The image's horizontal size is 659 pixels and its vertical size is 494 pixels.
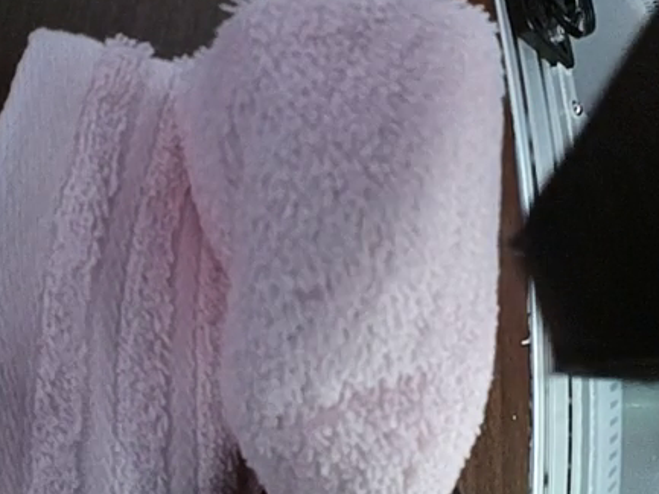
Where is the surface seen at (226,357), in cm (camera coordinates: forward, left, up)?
(6.8, 1.4, -1.5)

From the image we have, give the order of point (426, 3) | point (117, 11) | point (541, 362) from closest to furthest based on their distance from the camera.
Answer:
point (426, 3), point (117, 11), point (541, 362)

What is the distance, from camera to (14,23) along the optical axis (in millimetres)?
84

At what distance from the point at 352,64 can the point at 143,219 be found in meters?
0.04

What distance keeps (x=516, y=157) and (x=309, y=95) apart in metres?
0.18

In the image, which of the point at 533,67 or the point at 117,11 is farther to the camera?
the point at 533,67

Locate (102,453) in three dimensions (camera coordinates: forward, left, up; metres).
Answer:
(0.072, 0.036, -0.033)

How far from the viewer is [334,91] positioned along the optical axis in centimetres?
6.2

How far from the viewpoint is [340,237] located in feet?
0.21

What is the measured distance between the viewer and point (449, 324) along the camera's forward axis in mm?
69

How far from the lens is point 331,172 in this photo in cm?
6.3

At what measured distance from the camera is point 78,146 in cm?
7.7

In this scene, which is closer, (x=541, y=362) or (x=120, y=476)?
(x=120, y=476)

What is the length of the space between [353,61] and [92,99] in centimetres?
4.7

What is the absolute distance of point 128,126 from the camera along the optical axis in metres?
0.08

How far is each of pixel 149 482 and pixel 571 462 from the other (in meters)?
0.23

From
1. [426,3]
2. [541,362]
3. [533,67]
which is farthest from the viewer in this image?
[533,67]

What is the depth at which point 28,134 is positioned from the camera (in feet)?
0.24

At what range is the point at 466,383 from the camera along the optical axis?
7.0cm

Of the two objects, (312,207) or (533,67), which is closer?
(312,207)

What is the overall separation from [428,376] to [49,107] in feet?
0.24

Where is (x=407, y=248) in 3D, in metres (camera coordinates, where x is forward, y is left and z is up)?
(0.064, -0.010, 0.000)
